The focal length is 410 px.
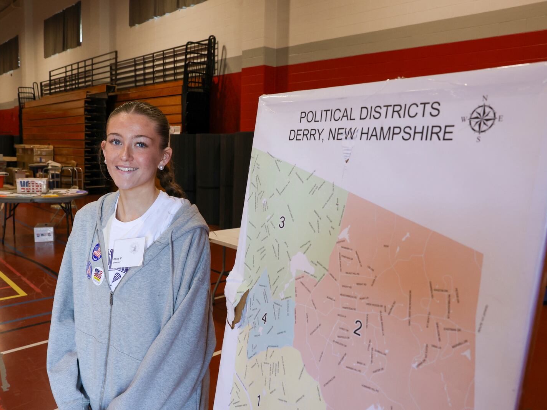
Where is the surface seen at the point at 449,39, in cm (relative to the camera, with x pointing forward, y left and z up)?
(579, -248, 234)

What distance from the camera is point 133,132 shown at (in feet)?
4.89

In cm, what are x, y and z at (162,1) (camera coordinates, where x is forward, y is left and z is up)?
(1008, 272, 500)

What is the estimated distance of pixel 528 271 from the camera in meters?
0.77

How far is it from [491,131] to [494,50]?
5515mm

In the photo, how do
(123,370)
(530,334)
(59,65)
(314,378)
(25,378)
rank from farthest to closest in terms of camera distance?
(59,65) > (25,378) > (123,370) > (314,378) > (530,334)

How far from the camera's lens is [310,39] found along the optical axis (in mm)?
7352

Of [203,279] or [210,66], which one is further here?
[210,66]

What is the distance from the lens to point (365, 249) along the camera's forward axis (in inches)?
41.7

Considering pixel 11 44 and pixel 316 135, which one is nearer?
pixel 316 135

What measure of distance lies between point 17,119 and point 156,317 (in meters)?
21.4

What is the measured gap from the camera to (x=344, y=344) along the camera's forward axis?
109cm

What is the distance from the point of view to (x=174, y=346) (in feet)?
4.40

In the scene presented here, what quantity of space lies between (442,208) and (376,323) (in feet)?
1.08

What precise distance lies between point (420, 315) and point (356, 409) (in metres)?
0.31

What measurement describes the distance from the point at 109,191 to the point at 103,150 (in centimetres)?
1166

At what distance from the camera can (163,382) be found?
1.33 meters

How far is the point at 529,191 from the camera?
0.78 metres

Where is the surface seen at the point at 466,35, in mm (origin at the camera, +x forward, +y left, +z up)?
(5634, -2650, 2323)

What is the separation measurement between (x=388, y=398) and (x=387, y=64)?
6.26m

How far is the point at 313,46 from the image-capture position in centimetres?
732

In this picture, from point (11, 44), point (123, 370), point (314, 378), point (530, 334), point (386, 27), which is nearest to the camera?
point (530, 334)

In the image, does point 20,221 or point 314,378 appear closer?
point 314,378
